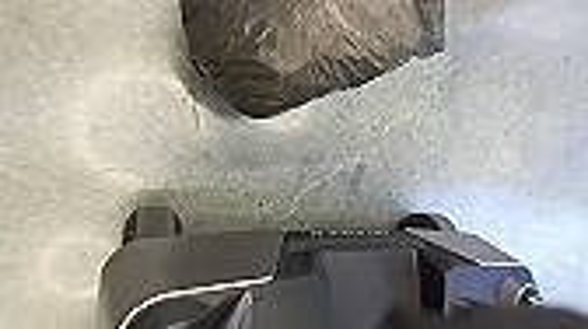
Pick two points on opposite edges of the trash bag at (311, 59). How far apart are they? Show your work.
Actual span ~ 27.3 cm
Opposite edges: (194, 59), (407, 59)
Span in the image = 407 - 194 = 213 px
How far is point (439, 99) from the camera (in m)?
0.801
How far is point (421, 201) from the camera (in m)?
0.814
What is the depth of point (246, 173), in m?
0.600
